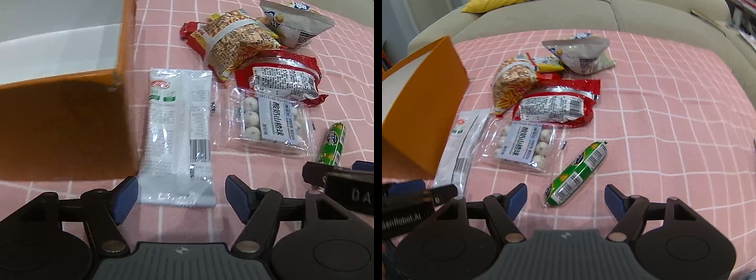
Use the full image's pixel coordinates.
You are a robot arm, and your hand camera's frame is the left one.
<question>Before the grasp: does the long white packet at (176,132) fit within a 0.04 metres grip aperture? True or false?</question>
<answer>False.</answer>
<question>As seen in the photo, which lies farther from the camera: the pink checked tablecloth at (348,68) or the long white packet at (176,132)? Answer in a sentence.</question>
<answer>Looking at the pink checked tablecloth at (348,68) and the long white packet at (176,132), the one further back is the pink checked tablecloth.</answer>
